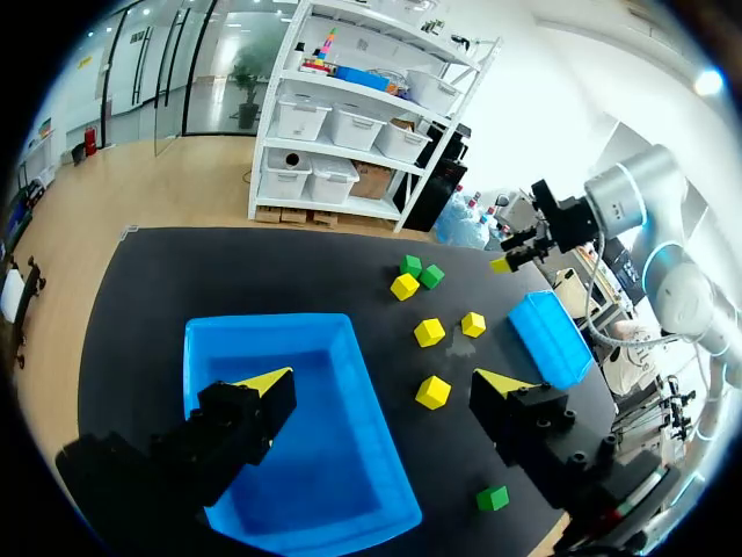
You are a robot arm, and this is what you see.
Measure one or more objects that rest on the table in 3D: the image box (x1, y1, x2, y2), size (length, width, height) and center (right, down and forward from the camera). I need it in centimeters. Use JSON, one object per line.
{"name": "yellow cube", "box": [415, 375, 451, 410], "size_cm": [3.7, 3.1, 2.9], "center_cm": [7.6, 15.0, 28.5]}
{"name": "yellow cube", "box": [414, 318, 445, 347], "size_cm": [3.4, 3.1, 2.9], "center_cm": [8.6, 8.4, 35.2]}
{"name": "yellow cube", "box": [391, 273, 420, 301], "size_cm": [3.6, 3.1, 2.8], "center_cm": [5.5, 1.7, 39.9]}

